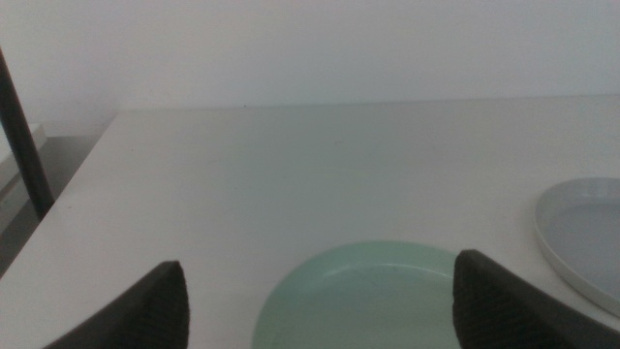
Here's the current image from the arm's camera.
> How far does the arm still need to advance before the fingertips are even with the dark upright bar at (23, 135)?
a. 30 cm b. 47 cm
a
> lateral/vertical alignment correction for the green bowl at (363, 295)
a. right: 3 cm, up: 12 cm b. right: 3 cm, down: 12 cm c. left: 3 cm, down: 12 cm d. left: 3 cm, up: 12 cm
b
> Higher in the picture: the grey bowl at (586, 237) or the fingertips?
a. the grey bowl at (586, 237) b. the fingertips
a
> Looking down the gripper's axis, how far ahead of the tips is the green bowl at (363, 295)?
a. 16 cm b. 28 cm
a
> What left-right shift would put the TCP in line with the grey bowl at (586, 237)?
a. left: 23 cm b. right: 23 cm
b
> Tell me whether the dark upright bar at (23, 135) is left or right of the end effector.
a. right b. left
b
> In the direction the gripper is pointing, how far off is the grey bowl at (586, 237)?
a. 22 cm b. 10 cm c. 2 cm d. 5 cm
a
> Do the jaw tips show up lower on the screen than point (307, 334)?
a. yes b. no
b
